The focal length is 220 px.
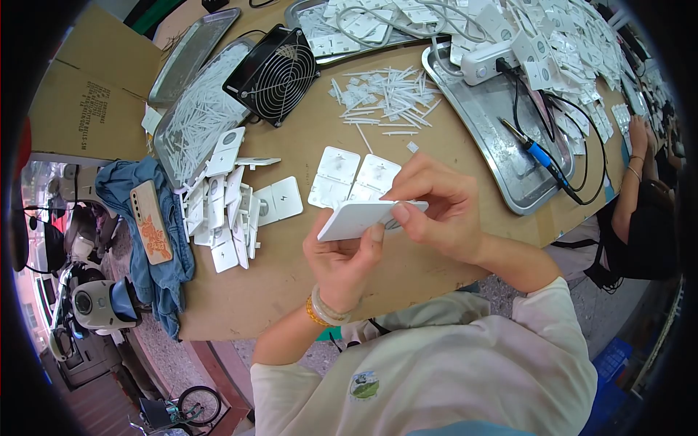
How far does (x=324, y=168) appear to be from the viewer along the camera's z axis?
30.8 cm

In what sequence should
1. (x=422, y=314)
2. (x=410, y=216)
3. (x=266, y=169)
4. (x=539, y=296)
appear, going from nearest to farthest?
(x=410, y=216)
(x=539, y=296)
(x=266, y=169)
(x=422, y=314)

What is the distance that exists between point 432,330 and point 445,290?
97mm

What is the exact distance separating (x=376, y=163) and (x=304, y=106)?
0.147 m

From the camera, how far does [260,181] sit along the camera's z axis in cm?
32.0

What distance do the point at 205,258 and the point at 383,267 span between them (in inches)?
12.39

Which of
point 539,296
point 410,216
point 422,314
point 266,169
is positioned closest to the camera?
point 410,216

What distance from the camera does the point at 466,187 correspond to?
163mm

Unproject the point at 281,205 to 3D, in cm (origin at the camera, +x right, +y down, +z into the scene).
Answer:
(-10.0, -2.1, 30.2)

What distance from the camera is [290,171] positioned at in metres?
0.317

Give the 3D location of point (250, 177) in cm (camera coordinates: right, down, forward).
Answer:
(-16.2, -6.8, 32.5)

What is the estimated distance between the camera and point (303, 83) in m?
0.282

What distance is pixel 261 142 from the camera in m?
0.322

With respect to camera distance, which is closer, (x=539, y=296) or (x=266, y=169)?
(x=539, y=296)

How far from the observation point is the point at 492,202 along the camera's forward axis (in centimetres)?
28.8

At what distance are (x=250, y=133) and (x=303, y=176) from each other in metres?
0.126

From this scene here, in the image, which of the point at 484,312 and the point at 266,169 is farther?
the point at 484,312

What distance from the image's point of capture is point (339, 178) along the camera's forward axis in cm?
30.5

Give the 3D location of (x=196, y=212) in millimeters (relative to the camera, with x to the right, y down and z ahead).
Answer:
(-252, -12, 296)

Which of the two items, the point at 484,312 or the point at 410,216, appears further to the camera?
the point at 484,312

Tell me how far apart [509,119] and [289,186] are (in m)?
0.366

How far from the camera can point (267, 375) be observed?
240mm

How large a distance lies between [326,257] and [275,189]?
15.8 cm
